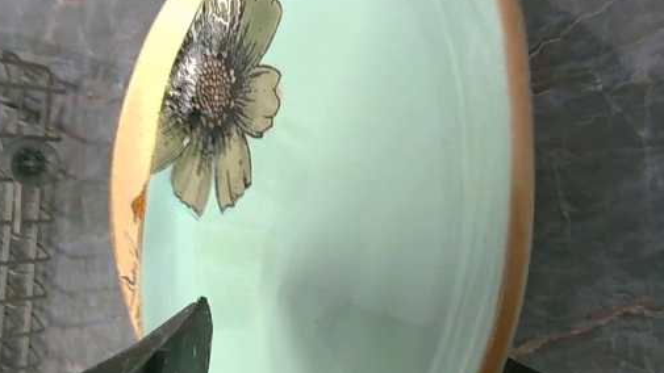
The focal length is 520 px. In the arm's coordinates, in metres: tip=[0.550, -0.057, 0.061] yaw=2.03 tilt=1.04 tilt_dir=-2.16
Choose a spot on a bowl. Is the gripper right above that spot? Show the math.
Bowl: at (325, 164)
Going straight down, the gripper lands at: (318, 314)
Gap right in the picture ≈ 0.000 m
Gap up in the picture ≈ 0.045 m
Picture right, in the arm's axes = (cos(yaw), sin(yaw)) = (cos(2.03), sin(2.03)) = (-0.443, 0.896)
Picture up, in the arm's axes = (-sin(yaw), cos(yaw)) = (-0.896, -0.443)
Move = gap right * picture right + gap up * picture up = 0.000 * (-0.443, 0.896) + 0.045 * (-0.896, -0.443) = (-0.040, -0.020) m
New position = tip + move = (0.550, -0.057) + (-0.040, -0.020) = (0.510, -0.077) m
Distance to move = sqrt((-0.040)^2 + (-0.020)^2) = 0.045 m
Lined up (within 0.02 m)? 0.045 >= 0.02, so no
